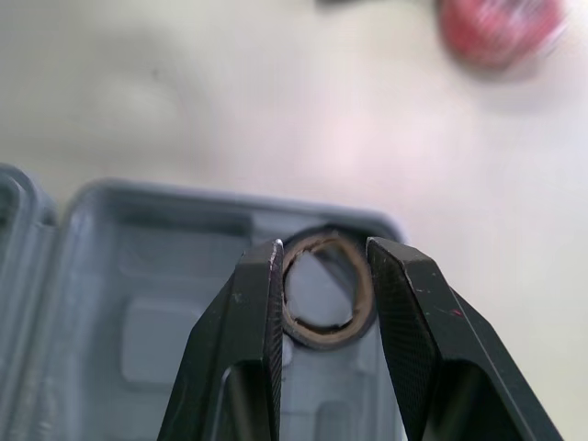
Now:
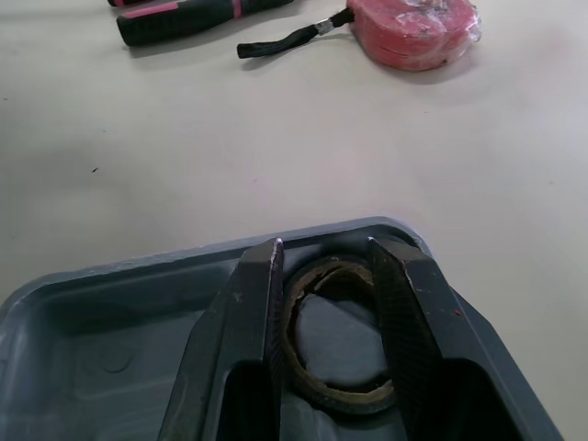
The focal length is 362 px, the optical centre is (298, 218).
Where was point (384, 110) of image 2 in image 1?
[429, 99]
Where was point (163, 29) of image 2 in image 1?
out of view
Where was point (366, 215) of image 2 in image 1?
[373, 197]
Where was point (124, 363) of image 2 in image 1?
[157, 257]
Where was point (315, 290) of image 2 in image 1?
[312, 251]
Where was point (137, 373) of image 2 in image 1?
[165, 268]
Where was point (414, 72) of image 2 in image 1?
[475, 65]
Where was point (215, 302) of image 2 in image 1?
on the gripper
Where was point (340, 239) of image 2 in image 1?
[343, 219]
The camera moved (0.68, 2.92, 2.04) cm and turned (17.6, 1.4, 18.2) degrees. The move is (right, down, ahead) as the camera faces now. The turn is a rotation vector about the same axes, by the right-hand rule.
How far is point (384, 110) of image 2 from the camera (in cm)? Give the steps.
Match in image 1: (429, 99)
Lens distortion: small
Corrected for the turn = (429, 99) rotated by (-17.6, -1.4, -18.2) degrees = (387, 182)
Parallax in y = 182 - 110 = 72 px
Pixels from centre = 182 - 218 = -36 px
Depth = (focal length · move down - pixels from centre · move ahead) / parallax = (362 · 2.92 - (-36) · 2.04) / 72 = (1057.04 - (-73.44)) / 72 = 1130.48 / 72 = 15.7 cm
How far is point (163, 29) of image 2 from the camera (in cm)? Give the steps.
Match in image 1: out of view, so can't triangulate
Depth by eye ≈ 18.1 cm
